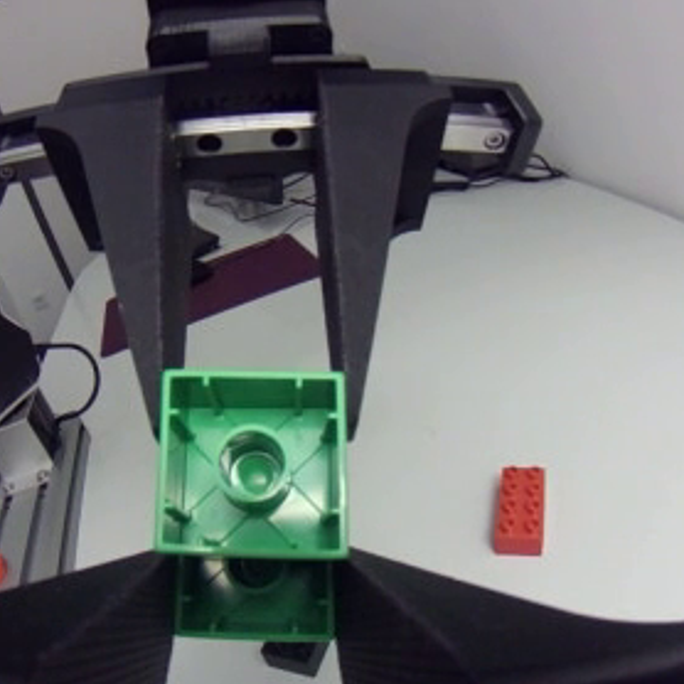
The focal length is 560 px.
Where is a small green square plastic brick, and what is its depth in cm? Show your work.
Location: (252, 481)
Opposite edges: (251, 557), (257, 373)
Apparent size = sqrt((257 - 251)^2 + (557 - 373)^2) = 184 px
Actual size: about 3.1 cm
Depth = focal length * actual size / apparent size = 560 * 3.1 / 184 = 9.4 cm
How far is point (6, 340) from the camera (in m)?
0.447
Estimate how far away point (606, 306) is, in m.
0.515
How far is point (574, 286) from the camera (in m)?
0.564
